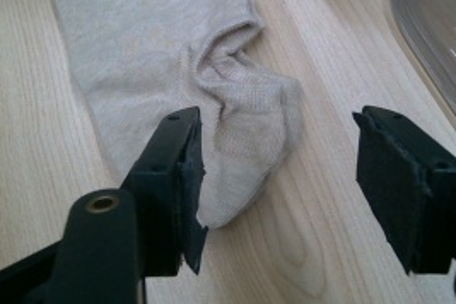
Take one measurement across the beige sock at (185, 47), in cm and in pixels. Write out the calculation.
True span ≈ 8.8 cm
Edges: (81, 90), (258, 17)
Apparent span = √((258 − 81)² + (90 − 17)²) = 191 px
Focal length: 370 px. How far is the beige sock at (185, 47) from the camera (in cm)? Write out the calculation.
Distance from the camera = focal length × true span ÷ apparent span = 370 × 8.8 ÷ 191 = 17.0 cm
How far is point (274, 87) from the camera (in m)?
0.168
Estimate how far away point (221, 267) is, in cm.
14.5
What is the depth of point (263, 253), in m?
0.147
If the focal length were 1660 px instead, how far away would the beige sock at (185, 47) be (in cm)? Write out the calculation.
Distance from the camera = focal length × true span ÷ apparent span = 1660 × 8.8 ÷ 191 = 76.5 cm
